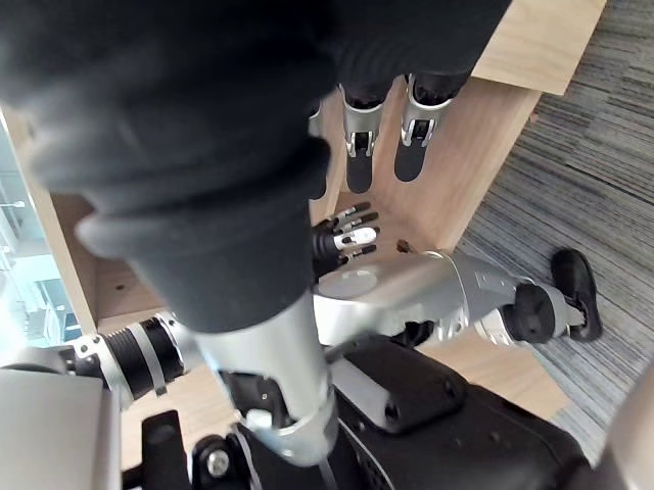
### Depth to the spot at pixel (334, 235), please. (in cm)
35.5 cm.

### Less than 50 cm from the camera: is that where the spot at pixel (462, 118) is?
No.

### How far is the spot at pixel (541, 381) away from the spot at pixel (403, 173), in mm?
Estimated: 694 mm.

